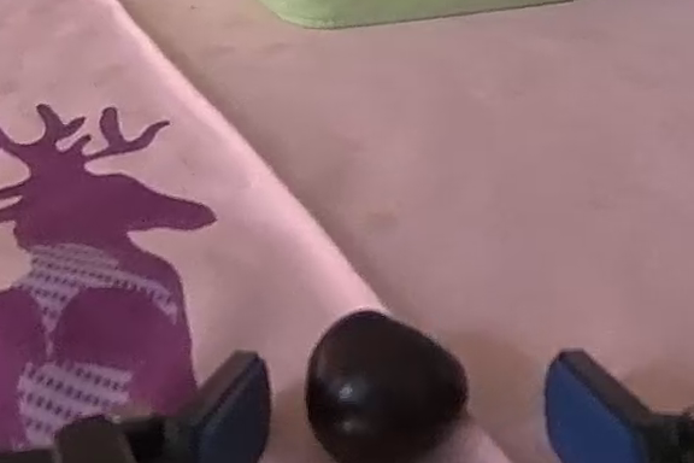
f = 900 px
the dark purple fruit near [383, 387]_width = 2.8 centimetres
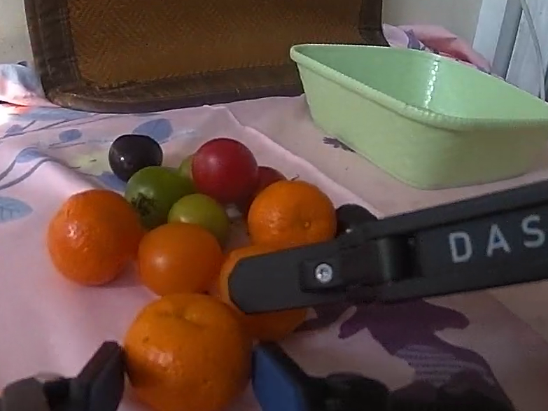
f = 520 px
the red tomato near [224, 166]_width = 3.0 centimetres
